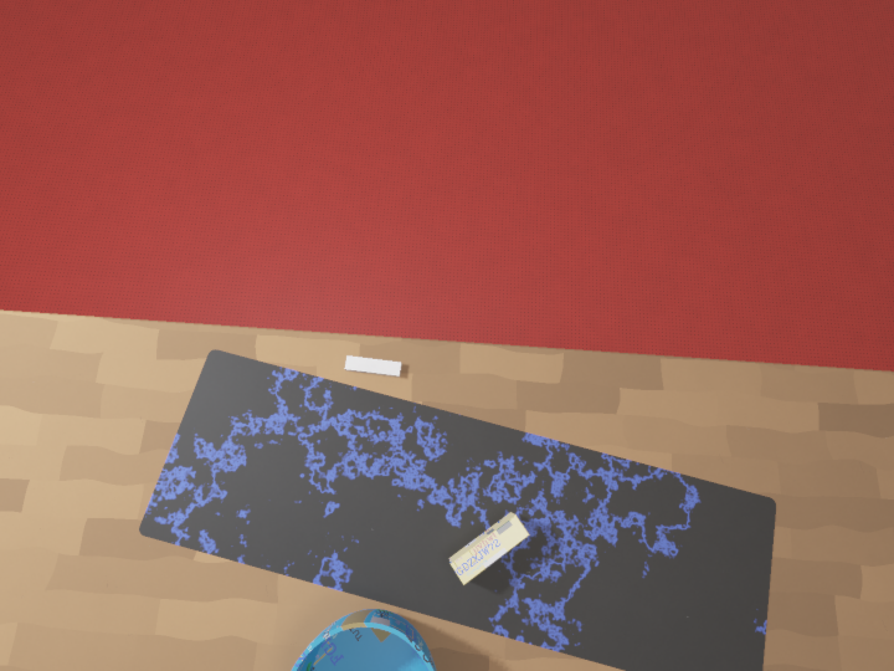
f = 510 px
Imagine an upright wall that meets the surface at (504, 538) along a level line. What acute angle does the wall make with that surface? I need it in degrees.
90
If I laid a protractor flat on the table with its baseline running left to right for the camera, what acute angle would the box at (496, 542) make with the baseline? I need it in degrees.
34
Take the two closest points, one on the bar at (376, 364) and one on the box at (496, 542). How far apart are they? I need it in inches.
7.5
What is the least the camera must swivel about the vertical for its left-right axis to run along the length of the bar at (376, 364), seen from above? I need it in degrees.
7
